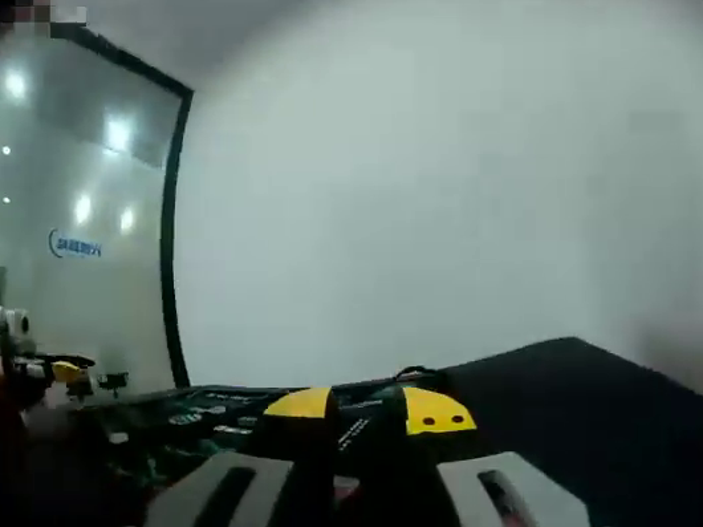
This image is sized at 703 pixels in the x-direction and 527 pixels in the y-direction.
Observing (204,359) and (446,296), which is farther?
(204,359)

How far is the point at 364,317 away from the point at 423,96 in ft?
1.911

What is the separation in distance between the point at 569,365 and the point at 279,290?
680mm

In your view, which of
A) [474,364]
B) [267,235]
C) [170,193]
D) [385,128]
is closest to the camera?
[474,364]

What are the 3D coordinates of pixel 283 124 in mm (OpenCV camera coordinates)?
(-230, -452, 817)

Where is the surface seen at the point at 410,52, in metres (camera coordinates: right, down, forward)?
(0.163, -0.633, 0.652)

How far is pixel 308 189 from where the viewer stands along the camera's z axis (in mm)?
738

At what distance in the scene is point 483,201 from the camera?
1.765ft

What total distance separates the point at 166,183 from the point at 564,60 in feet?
5.116

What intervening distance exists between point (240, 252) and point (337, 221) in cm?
34.7

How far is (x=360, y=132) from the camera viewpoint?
0.688 m

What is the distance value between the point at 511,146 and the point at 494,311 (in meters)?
0.368

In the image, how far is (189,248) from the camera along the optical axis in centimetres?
95.8

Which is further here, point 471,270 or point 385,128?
point 385,128

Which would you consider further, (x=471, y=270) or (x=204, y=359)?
(x=204, y=359)

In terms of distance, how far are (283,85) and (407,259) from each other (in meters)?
0.781

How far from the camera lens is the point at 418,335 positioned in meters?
0.577

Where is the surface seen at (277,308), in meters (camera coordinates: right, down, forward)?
(-0.202, 0.123, 0.743)

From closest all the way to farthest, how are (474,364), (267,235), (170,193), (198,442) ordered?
(198,442), (474,364), (267,235), (170,193)

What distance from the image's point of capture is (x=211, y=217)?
0.912 m

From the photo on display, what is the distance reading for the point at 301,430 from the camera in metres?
0.077

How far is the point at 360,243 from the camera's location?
0.655 meters

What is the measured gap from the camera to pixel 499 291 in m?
0.510
